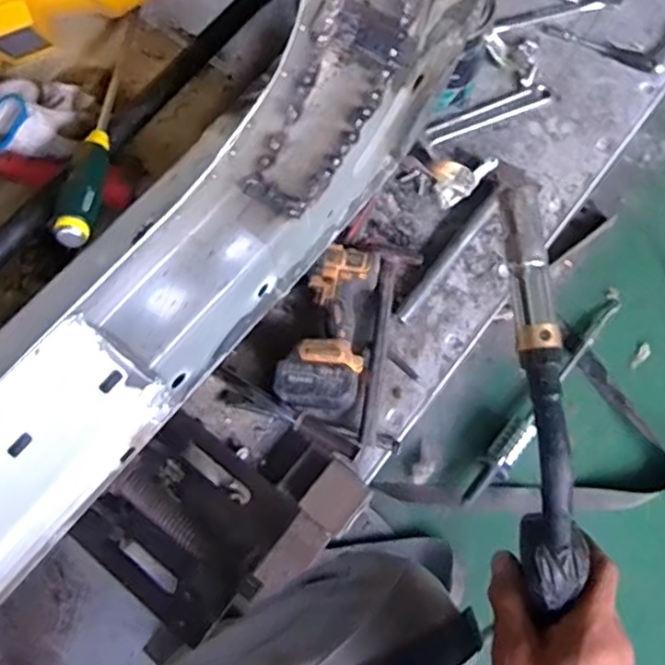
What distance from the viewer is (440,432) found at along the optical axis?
1.46 metres

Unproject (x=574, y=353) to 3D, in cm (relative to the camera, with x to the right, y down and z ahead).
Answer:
(56.8, 4.9, 152.8)

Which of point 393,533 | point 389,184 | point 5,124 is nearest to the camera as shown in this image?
point 5,124

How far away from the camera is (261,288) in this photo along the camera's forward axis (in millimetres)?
595

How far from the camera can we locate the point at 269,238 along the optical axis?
556mm

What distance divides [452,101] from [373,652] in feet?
3.06

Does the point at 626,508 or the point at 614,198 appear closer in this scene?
the point at 626,508

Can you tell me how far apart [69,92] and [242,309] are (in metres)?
0.31

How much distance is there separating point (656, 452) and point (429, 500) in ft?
1.67

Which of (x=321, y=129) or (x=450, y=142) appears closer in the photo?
(x=321, y=129)

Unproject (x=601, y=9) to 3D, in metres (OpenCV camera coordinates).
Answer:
(0.497, -0.595, 1.200)

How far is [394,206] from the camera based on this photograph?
106.9 cm

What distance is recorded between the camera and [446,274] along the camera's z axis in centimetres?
101.7

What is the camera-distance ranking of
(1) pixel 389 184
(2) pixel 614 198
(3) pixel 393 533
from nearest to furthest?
(1) pixel 389 184
(3) pixel 393 533
(2) pixel 614 198

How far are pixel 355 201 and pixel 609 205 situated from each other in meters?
1.24

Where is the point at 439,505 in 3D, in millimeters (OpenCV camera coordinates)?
(233, 375, 1414)

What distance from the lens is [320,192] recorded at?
0.57 meters

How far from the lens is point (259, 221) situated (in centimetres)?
55.7

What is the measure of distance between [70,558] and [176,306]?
55.6 centimetres

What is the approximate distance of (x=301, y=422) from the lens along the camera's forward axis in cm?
92.6

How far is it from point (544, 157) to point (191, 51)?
66.7 centimetres

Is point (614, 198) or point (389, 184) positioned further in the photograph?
point (614, 198)

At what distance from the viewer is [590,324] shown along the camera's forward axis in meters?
1.56
